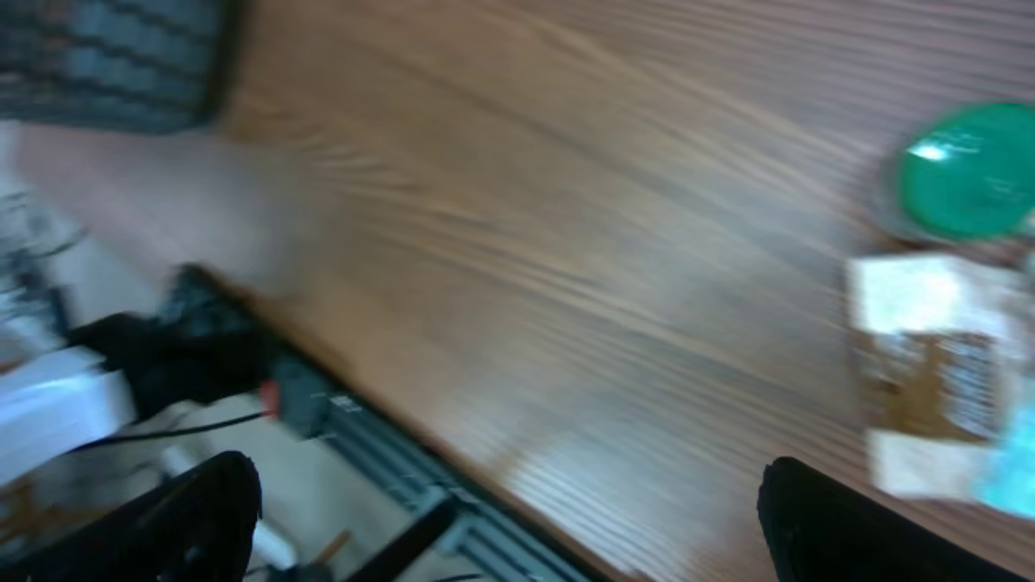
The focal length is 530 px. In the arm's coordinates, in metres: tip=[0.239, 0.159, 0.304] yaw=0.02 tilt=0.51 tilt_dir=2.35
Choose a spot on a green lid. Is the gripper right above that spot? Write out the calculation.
Green lid: at (967, 162)
Spot straight below the gripper: (667, 310)
Offset right in the image ≈ 0.145 m
Offset up in the image ≈ 0.086 m
Image right, in the arm's axes = (cos(yaw), sin(yaw)) = (cos(0.02), sin(0.02)) = (1.000, 0.020)
Image up, in the arm's axes = (-sin(yaw), cos(yaw)) = (-0.020, 1.000)
Move = offset right × image right + offset up × image up = 0.145 × (1.000, 0.020) + 0.086 × (-0.020, 1.000) = (0.143, 0.089) m
Target = tip + move = (0.239, 0.159) + (0.143, 0.089) = (0.382, 0.248) m
Length of the move = √(0.143² + 0.089²) = 0.168 m
Lined up (within 0.02 m)? 0.168 ≥ 0.02, so no
